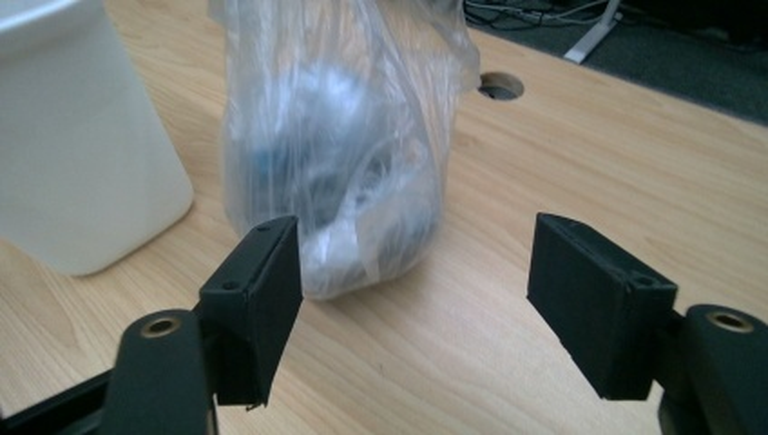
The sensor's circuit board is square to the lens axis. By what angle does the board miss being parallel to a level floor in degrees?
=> 37
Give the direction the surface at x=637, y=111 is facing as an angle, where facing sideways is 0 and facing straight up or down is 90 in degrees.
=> 90
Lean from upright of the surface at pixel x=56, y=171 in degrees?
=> 4
